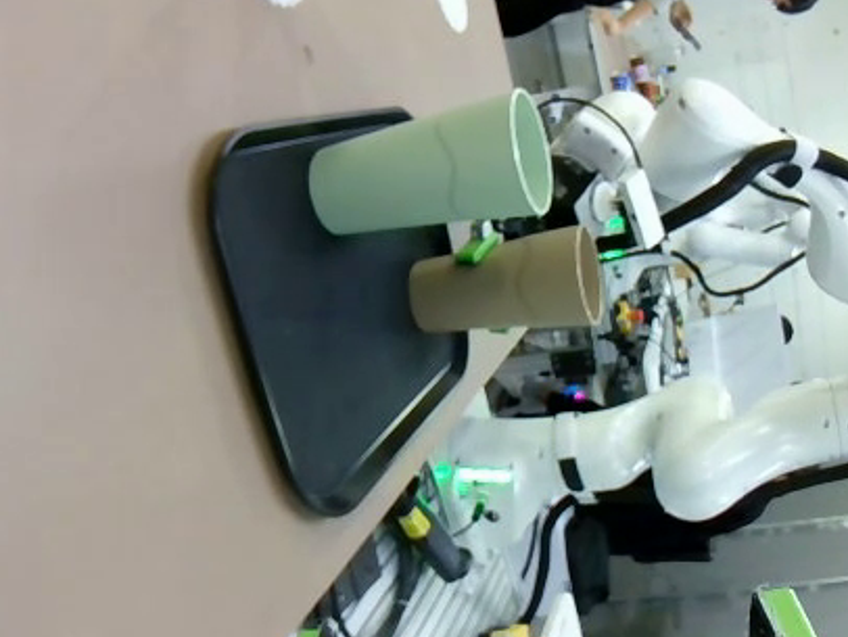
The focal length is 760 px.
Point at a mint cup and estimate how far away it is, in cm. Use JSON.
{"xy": [475, 161], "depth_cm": 47.5}
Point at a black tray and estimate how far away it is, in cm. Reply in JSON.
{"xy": [349, 379], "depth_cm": 55.4}
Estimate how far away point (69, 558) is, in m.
0.293
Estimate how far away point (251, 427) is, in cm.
44.1
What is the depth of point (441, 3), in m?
0.830
